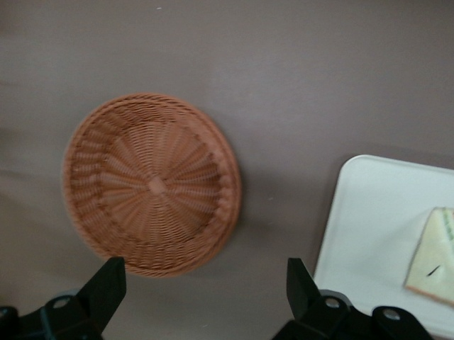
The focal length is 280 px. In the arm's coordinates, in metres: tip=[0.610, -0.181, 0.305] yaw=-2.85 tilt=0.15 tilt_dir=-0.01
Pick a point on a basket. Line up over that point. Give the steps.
Basket: at (152, 184)
Spot straight below the gripper: (247, 183)
Gap right in the picture: about -0.160 m
Gap up in the picture: about -0.001 m
Picture right, in the arm's axes = (cos(yaw), sin(yaw)) = (cos(-2.85), sin(-2.85)) = (-0.958, -0.287)
Picture up, in the arm's axes = (-sin(yaw), cos(yaw)) = (0.287, -0.958)
Move = gap right * picture right + gap up * picture up = -0.160 * (-0.958, -0.287) + (-0.001) * (0.287, -0.958) = (0.153, 0.047) m
Goal = tip + move = (0.610, -0.181) + (0.153, 0.047) = (0.763, -0.134) m
Distance to move = sqrt(0.153^2 + 0.047^2) = 0.160 m
Lined up before the move (within 0.02 m)? 0.160 >= 0.02, so no
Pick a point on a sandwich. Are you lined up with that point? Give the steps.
Sandwich: at (433, 256)
Spot straight below the gripper: (247, 183)
Gap right in the picture: about 0.294 m
Gap up in the picture: about -0.113 m
Picture right, in the arm's axes = (cos(yaw), sin(yaw)) = (cos(-2.85), sin(-2.85)) = (-0.958, -0.287)
Picture up, in the arm's axes = (-sin(yaw), cos(yaw)) = (0.287, -0.958)
Move = gap right * picture right + gap up * picture up = 0.294 * (-0.958, -0.287) + (-0.113) * (0.287, -0.958) = (-0.314, 0.024) m
Goal = tip + move = (0.610, -0.181) + (-0.314, 0.024) = (0.296, -0.157) m
Distance to move = sqrt((-0.314)^2 + 0.024^2) = 0.315 m
Lined up (within 0.02 m)? 0.315 >= 0.02, so no
